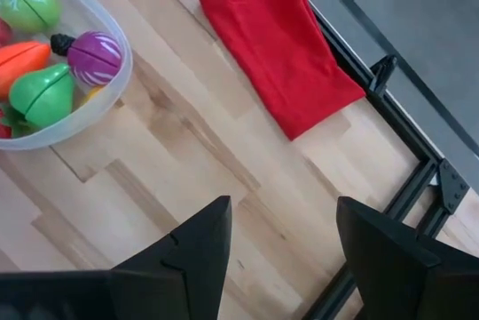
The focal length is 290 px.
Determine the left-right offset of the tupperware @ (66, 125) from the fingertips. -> 195 millimetres to the left
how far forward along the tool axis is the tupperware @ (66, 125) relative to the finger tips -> 165 millimetres
